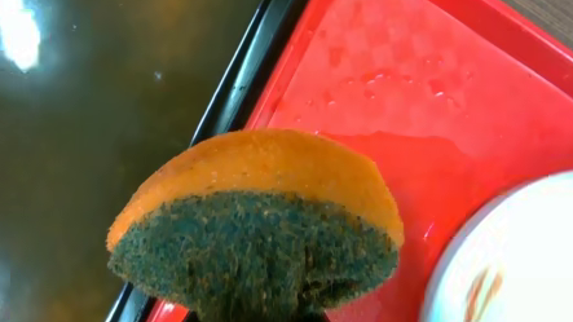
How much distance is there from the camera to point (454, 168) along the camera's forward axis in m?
0.25

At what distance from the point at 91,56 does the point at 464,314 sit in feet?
0.83

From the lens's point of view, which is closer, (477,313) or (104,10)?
(104,10)

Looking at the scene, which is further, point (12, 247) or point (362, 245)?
point (12, 247)

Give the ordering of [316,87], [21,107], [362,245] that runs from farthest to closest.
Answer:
[316,87] > [21,107] > [362,245]

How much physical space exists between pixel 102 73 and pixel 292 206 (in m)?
0.16

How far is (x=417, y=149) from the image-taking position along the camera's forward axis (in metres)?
0.24

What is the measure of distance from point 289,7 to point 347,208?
5.53 inches

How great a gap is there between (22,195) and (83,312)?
0.211 ft

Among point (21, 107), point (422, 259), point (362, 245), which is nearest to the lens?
point (362, 245)

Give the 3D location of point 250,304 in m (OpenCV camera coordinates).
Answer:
(-0.006, 0.025, 0.073)

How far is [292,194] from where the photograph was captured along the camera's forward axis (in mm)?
68

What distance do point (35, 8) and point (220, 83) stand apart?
0.09 meters

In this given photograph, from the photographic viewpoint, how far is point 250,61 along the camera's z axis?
0.666 feet

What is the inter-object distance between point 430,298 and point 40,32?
251 mm

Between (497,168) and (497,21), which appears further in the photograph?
(497,168)

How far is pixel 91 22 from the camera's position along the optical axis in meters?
0.18

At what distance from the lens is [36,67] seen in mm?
182

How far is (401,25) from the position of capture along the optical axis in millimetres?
227

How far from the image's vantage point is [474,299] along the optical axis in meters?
0.26

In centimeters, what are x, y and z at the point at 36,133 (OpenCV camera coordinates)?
(-11.5, -1.2, 18.6)

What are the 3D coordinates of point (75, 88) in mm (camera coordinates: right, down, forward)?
(-98, -34, 187)

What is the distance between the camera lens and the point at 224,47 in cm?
20.2
